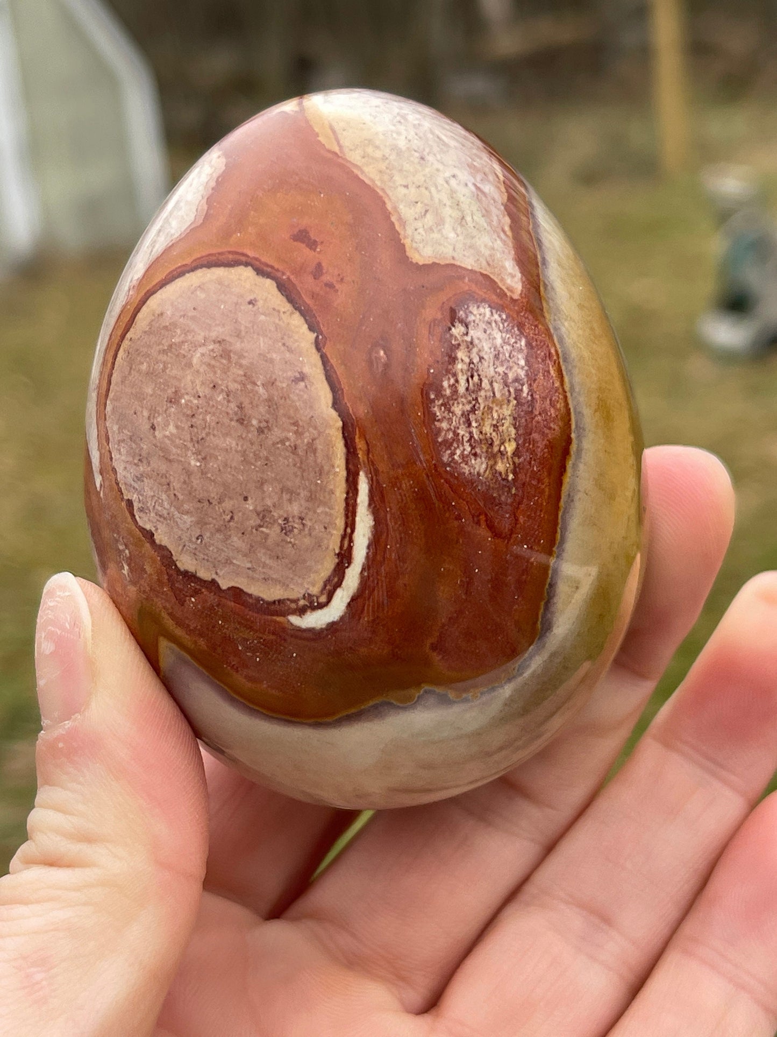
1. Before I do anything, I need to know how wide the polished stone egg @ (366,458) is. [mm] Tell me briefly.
The polished stone egg @ (366,458): about 58 millimetres.
